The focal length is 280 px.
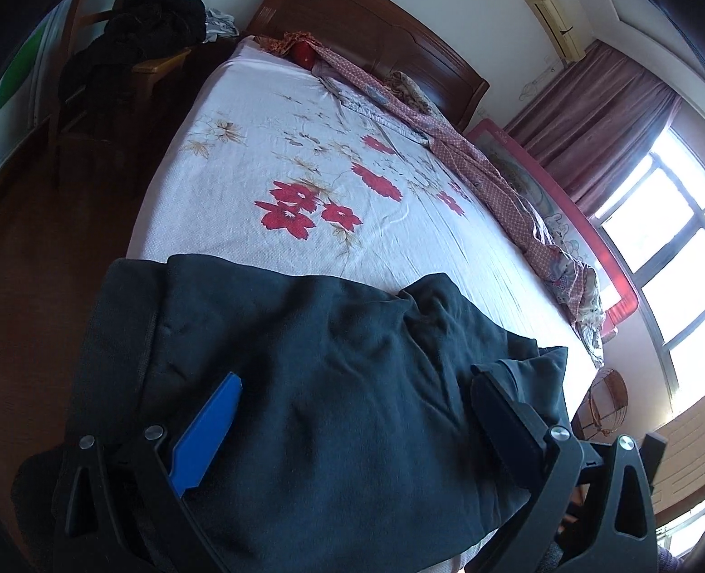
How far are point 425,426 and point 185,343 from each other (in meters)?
0.161

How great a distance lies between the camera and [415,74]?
1503 millimetres

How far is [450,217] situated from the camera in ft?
1.856

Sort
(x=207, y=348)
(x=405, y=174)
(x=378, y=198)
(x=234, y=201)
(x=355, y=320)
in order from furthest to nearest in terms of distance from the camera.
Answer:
(x=405, y=174) → (x=378, y=198) → (x=234, y=201) → (x=355, y=320) → (x=207, y=348)

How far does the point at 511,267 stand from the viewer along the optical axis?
658mm

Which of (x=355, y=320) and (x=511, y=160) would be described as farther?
(x=511, y=160)

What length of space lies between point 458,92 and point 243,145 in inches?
84.78

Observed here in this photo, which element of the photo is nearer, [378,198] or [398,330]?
[398,330]

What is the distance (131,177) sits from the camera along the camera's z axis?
2.259 feet

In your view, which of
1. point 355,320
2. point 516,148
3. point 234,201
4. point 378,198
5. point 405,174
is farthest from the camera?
point 516,148

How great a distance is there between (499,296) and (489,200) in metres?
0.645

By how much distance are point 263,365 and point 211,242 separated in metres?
0.110

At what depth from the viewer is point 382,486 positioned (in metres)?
0.126

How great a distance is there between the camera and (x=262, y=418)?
0.112m

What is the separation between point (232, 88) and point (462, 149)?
0.996m

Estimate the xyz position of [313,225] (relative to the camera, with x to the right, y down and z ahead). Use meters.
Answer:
(-0.038, -0.061, 0.270)

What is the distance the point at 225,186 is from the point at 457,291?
256mm

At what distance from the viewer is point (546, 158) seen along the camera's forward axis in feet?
5.983

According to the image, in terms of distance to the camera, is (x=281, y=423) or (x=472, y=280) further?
(x=472, y=280)

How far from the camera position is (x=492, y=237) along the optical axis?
0.717 meters

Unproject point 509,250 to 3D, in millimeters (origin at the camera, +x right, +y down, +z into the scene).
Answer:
(487, -116, 768)

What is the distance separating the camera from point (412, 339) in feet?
0.725

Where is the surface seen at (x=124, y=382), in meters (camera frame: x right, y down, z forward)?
(-0.095, 0.039, 0.082)
